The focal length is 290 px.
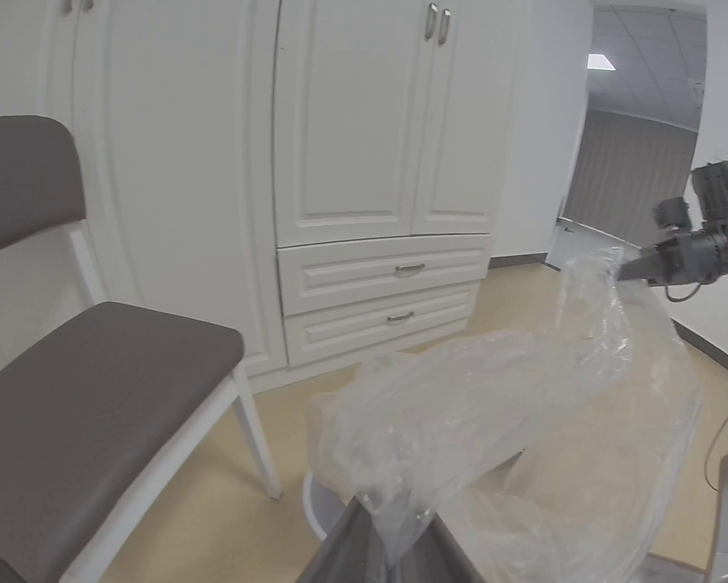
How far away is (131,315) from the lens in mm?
406

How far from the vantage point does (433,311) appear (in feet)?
3.50

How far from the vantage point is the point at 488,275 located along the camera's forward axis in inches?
75.60

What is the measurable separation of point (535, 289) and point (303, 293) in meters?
1.67

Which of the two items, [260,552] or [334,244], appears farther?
[334,244]

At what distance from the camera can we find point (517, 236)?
2.04 m

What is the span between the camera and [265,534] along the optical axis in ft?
1.50

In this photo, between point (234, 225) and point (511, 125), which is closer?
point (234, 225)

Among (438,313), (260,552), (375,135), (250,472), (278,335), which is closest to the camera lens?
(260,552)

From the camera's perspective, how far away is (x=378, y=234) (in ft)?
2.66

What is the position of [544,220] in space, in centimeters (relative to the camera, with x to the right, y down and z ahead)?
(147.5, -63.7, 213.6)

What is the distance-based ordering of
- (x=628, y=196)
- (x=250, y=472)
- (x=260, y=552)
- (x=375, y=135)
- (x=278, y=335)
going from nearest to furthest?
1. (x=260, y=552)
2. (x=250, y=472)
3. (x=375, y=135)
4. (x=278, y=335)
5. (x=628, y=196)

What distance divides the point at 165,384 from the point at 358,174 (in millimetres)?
621

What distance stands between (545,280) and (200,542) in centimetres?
241.2

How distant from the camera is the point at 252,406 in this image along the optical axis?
427 millimetres

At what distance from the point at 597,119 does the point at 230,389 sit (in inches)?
304.76

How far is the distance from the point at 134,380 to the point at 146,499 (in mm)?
134

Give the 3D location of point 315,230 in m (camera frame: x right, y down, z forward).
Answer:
(-0.121, -0.153, 0.718)

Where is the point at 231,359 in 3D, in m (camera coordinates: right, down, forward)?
(-0.169, 0.082, 0.343)

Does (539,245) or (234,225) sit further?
(539,245)

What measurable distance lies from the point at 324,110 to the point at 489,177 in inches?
23.63

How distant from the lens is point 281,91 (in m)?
0.55

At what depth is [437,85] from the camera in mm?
696
